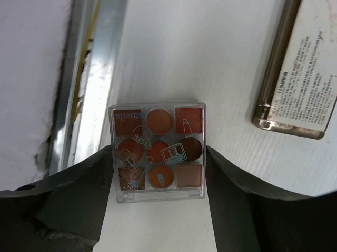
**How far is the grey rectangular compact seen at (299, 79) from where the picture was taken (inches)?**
5.7 in

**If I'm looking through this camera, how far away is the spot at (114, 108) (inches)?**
5.2 in

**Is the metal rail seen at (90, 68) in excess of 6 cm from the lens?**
Yes

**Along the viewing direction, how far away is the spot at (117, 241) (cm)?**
17.6 cm

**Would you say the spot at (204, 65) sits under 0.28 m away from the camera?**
Yes

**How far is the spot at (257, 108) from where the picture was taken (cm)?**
15.1 cm

